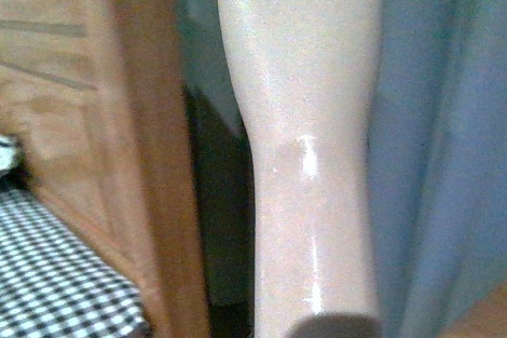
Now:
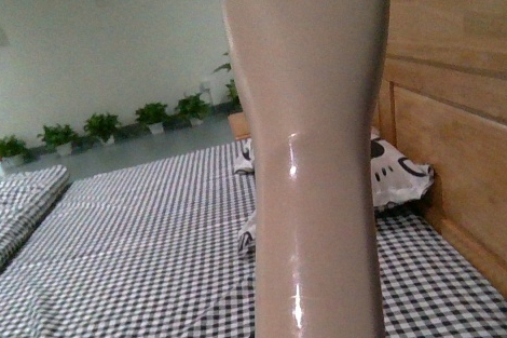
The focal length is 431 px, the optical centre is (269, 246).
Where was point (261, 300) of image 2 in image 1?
moved
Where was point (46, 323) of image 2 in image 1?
out of view
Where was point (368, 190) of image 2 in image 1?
moved
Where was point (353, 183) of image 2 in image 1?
moved
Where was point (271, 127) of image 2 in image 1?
moved
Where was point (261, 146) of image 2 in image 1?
moved
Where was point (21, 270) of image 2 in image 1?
out of view
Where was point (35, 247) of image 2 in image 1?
out of view
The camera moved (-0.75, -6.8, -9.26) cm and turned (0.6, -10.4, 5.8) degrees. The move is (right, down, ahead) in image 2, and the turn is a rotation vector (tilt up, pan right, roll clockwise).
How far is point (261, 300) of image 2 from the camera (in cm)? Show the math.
Same point in image 1: it moved, so can't triangulate
Depth by eye ≈ 7.8 cm
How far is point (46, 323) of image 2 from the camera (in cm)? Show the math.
Same point in image 1: out of view, so can't triangulate
Depth by eye ≈ 81.9 cm
